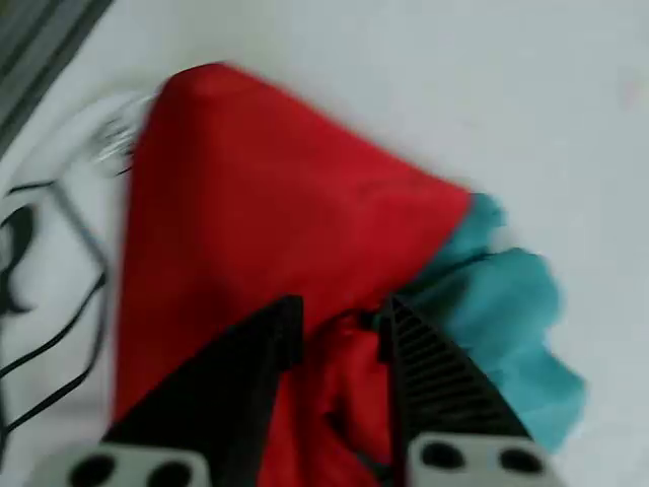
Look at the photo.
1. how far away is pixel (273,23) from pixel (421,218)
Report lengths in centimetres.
15.3 centimetres.
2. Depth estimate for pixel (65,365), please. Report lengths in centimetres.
18.2 centimetres.
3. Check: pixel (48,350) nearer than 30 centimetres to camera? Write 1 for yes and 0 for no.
1
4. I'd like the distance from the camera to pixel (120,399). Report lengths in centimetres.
18.9 centimetres.
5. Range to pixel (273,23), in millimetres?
276 millimetres.
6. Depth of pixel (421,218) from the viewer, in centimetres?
21.8 centimetres.
